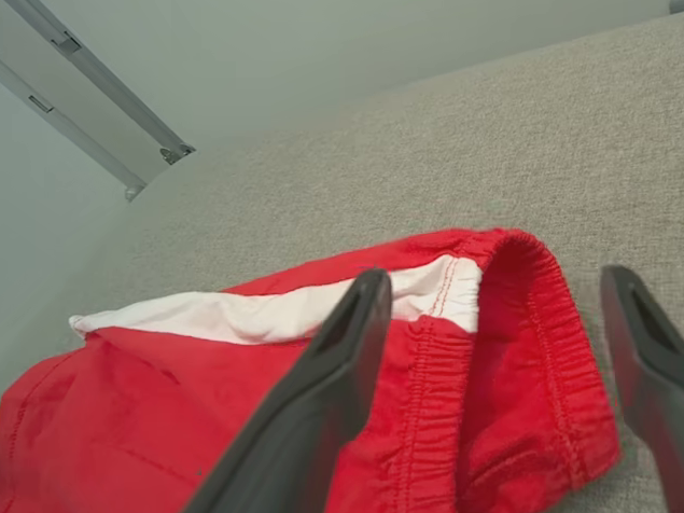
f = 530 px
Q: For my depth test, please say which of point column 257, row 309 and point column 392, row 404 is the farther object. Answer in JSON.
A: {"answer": "point column 257, row 309"}
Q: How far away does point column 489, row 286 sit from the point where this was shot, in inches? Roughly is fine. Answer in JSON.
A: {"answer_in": 7}
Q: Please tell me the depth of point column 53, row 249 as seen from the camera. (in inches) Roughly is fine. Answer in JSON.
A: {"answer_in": 36}
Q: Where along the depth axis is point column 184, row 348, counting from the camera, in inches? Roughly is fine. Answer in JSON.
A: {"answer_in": 10}
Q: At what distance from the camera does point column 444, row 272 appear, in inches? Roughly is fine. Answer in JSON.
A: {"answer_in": 7}
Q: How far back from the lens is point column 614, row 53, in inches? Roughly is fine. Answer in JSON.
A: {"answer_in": 11}
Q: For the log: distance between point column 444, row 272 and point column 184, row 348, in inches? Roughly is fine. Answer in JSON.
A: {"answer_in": 6}
